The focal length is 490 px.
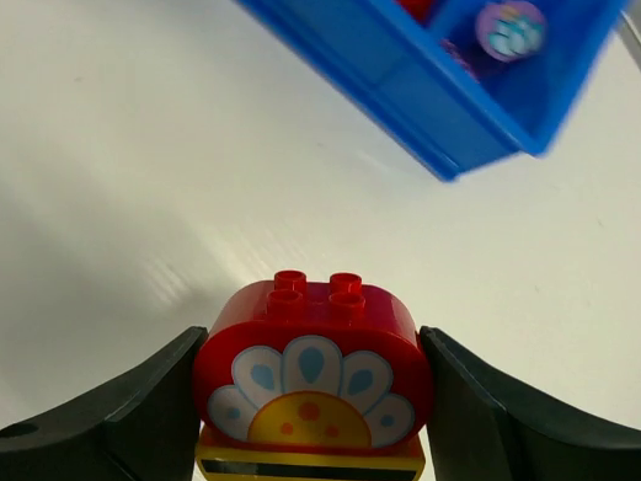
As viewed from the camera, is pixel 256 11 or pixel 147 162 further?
pixel 256 11

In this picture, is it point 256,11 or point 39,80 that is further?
point 256,11

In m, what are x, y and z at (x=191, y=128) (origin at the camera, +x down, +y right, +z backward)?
(-0.066, -0.076, -0.289)

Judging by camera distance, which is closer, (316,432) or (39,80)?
(316,432)

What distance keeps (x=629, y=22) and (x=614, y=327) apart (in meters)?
0.296

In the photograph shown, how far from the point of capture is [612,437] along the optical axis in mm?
62

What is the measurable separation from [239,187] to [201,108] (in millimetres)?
52

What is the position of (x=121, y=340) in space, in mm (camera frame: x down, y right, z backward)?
(54, -108, -260)

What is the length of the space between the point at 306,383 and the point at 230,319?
2.5 centimetres

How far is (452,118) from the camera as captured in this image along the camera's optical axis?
292mm

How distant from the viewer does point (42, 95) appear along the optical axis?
26.2 cm

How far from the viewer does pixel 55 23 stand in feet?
0.883

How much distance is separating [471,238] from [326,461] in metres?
0.259

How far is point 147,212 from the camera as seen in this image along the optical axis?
0.273 metres

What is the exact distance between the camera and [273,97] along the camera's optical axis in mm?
310

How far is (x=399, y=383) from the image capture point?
118 mm

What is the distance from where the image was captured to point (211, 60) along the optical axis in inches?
11.74
